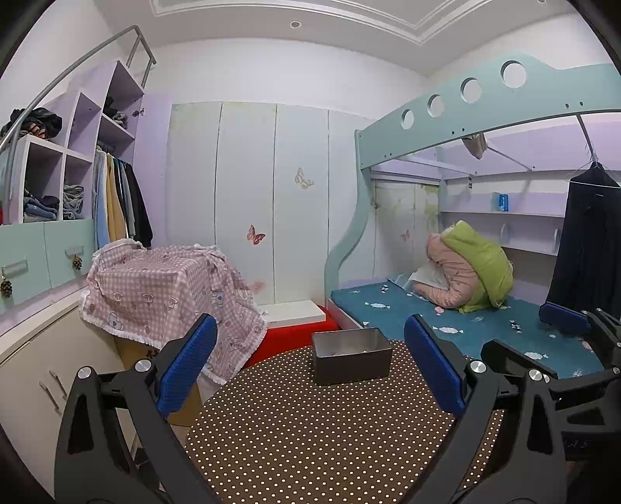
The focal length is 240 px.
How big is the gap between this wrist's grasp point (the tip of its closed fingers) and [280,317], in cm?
135.7

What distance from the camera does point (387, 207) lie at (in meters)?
1.838

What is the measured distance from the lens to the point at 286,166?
1583mm

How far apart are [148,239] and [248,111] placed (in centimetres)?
109.4

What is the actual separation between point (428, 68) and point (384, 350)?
8.795 ft

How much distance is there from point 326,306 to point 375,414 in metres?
1.462

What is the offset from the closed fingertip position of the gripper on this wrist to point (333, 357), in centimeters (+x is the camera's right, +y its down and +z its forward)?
(4.0, 15.1, 24.9)

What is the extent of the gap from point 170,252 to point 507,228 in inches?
85.09

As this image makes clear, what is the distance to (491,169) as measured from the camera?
55.57 inches

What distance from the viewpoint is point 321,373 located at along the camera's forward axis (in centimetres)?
38.3

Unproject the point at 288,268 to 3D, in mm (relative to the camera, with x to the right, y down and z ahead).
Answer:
(-155, 132, 1680)

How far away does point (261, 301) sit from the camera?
1.650 m

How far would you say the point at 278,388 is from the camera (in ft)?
1.247

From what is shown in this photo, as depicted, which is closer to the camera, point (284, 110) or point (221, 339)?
point (221, 339)

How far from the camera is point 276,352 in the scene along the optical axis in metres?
1.337

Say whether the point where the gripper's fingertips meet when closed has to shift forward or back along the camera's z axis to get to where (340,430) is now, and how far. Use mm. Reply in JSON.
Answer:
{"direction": "forward", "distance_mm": 143}

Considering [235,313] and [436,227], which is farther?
[436,227]

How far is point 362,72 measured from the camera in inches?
65.47

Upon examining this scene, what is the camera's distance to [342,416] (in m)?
0.307

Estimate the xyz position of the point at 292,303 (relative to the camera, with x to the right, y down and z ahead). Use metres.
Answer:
(-0.128, 0.382, 1.658)

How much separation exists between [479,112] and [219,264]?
144.7cm

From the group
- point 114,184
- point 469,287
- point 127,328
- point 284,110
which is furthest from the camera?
point 284,110

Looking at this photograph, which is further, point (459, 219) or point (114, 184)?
point (459, 219)

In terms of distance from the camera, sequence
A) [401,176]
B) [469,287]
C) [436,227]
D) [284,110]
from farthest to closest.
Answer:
[436,227] → [401,176] → [284,110] → [469,287]

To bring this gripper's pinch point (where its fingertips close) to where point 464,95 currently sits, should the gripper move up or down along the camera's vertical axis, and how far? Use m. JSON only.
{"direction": "up", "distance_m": 0.703}

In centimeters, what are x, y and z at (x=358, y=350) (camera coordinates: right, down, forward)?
(10.4, 22.0, 48.2)

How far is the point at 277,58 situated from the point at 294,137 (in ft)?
2.473
